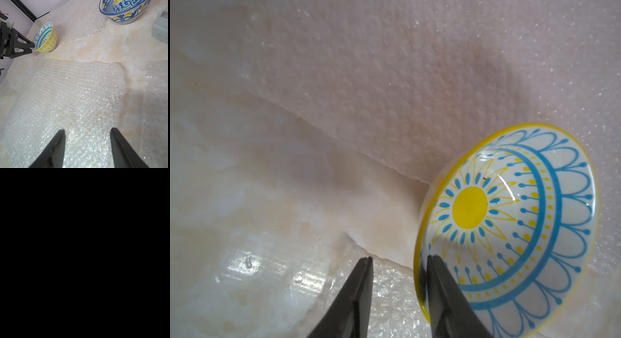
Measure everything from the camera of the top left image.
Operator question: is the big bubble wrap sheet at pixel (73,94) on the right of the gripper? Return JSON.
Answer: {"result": false}
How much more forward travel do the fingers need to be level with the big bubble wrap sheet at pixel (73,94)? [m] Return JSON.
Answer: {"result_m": 0.144}
